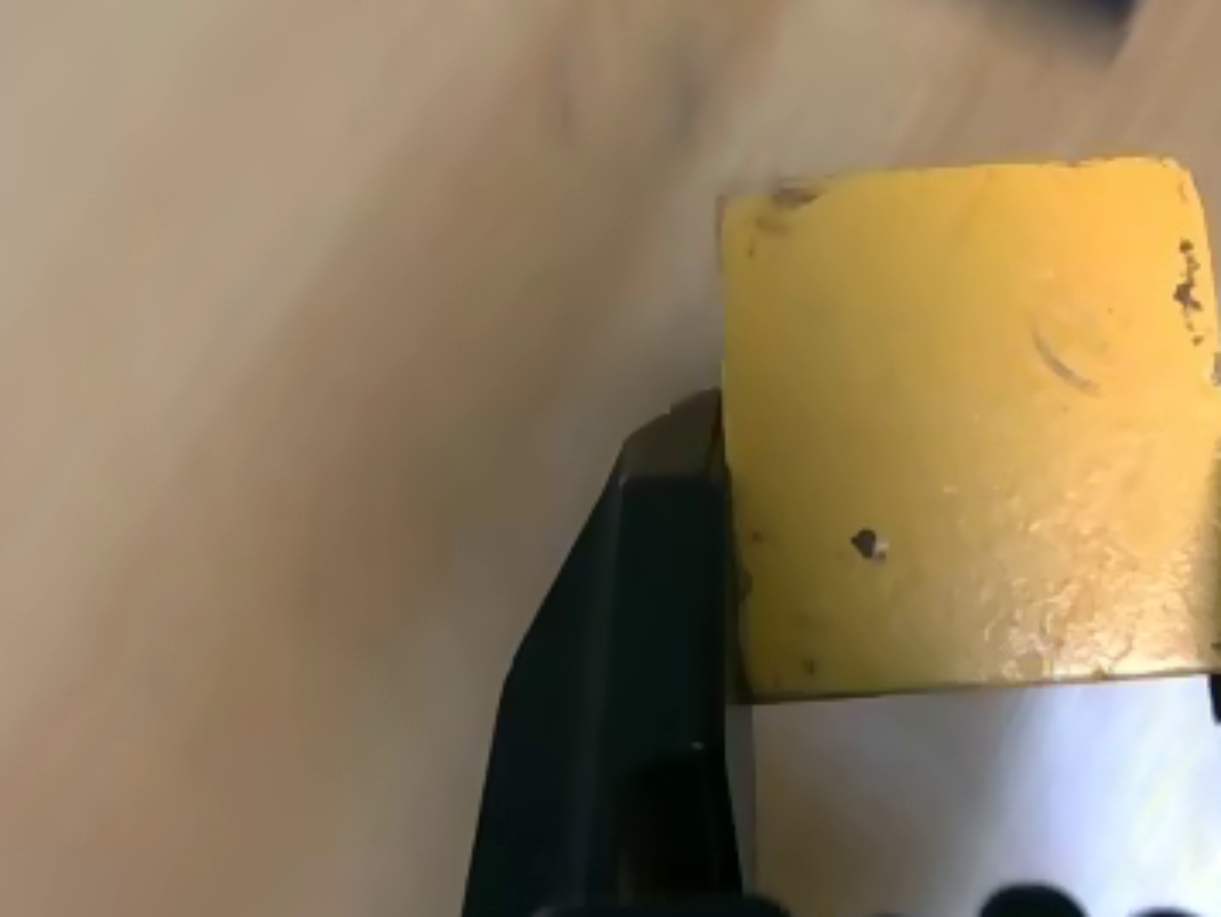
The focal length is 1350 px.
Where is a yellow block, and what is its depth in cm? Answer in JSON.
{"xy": [979, 436], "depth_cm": 10.4}
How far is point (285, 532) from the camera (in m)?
0.202
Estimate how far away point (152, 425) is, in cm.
20.7
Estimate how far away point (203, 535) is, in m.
0.202
